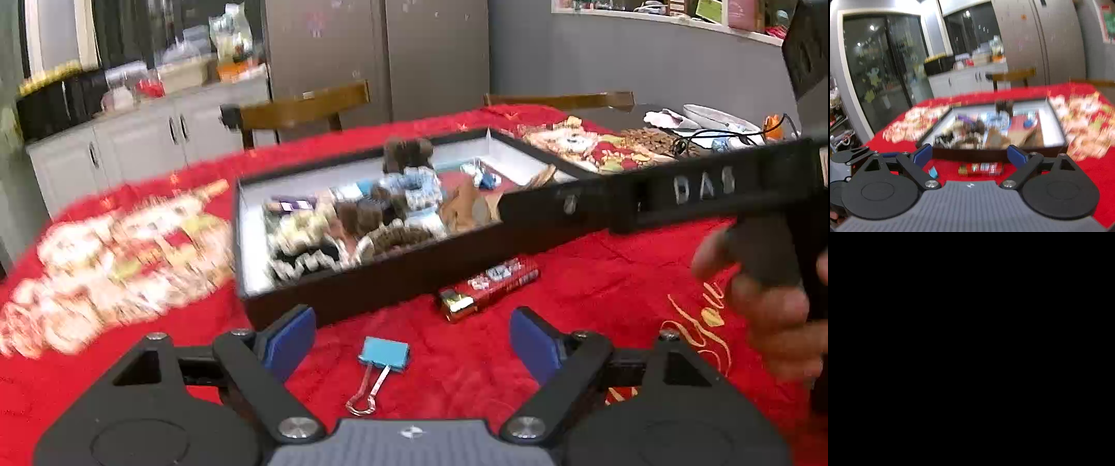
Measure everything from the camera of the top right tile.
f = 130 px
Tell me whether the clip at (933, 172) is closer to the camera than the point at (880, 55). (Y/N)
Y.
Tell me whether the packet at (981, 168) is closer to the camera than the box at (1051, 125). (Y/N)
Y.
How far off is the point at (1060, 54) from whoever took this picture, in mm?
1029
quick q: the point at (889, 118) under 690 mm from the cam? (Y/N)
N.
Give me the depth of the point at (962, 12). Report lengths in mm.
1844
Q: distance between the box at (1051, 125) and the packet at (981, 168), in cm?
19.1
